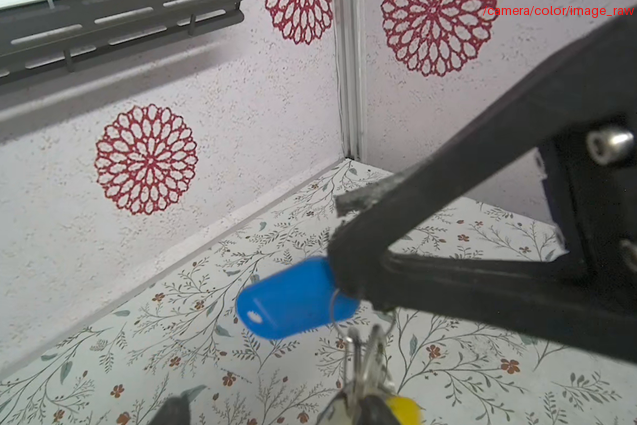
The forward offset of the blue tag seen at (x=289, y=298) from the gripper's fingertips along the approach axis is 28 mm.
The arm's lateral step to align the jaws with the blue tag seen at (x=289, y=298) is 7 mm right.
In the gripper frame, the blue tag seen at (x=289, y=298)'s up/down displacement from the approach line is 12 mm up.
